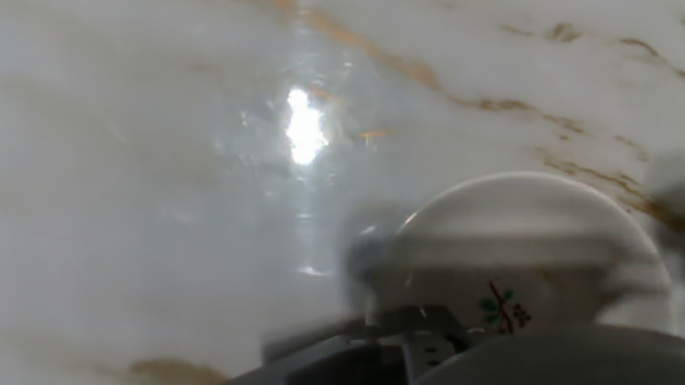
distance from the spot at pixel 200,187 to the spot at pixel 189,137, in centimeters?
1.9 cm
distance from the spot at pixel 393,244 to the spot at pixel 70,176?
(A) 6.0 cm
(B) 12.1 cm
(B) 12.1 cm
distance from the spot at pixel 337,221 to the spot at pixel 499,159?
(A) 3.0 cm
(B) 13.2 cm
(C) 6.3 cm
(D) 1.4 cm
(C) 6.3 cm
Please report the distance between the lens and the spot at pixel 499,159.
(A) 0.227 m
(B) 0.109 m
(A) 0.227 m
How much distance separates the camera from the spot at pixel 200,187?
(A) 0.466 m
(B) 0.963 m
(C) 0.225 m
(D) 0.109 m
(C) 0.225 m
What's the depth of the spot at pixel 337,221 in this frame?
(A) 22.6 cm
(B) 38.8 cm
(A) 22.6 cm
